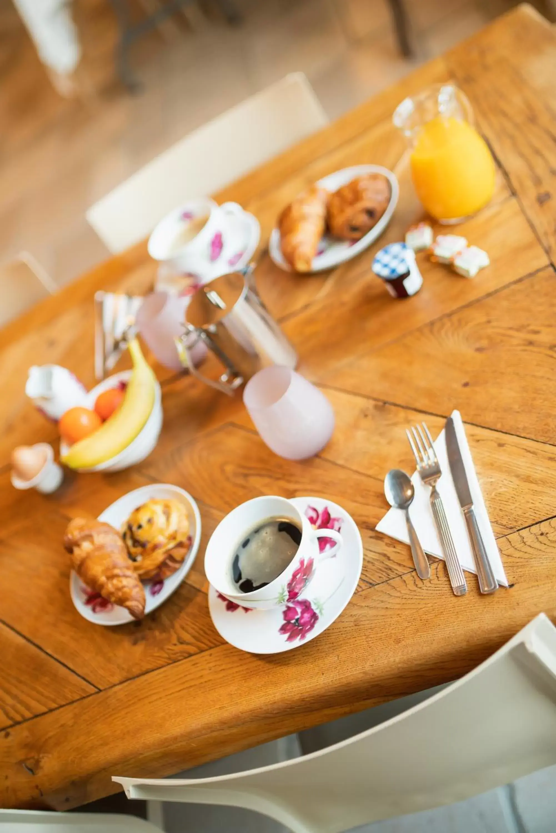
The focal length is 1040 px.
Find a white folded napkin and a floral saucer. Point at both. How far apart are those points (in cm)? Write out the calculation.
White folded napkin: at (450, 509), depth ≈ 99.9 cm
Floral saucer: at (295, 606), depth ≈ 99.9 cm
Offset across the image ≈ 17.5 cm
Depth offset = 99.9 − 99.9 = 0.0 cm
Total distance = √(offset across the image² + depth offset²) = √(17.5² + 0.0²) = 17.5 cm
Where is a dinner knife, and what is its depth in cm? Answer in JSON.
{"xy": [468, 510], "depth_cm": 98.6}
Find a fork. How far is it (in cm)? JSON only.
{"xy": [436, 502], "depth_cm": 101.0}
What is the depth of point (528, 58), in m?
1.359
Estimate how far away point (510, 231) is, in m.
1.173
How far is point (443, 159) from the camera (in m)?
1.183
